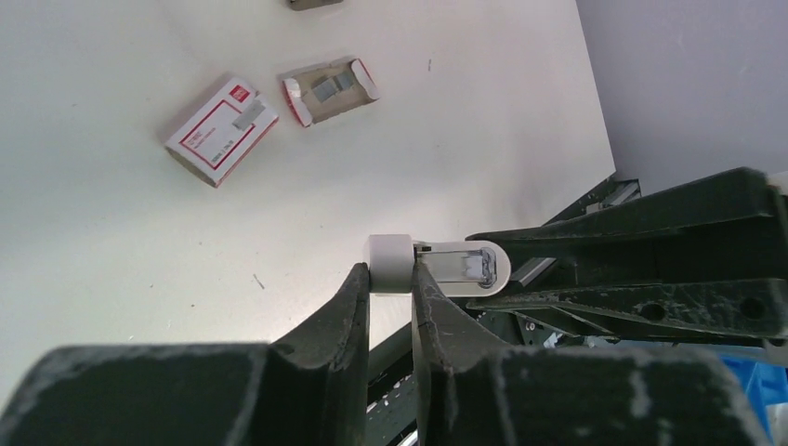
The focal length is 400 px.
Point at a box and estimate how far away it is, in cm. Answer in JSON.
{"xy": [220, 134], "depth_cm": 25.5}
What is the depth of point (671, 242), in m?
0.189
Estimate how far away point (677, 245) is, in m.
0.187
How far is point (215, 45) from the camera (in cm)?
27.3
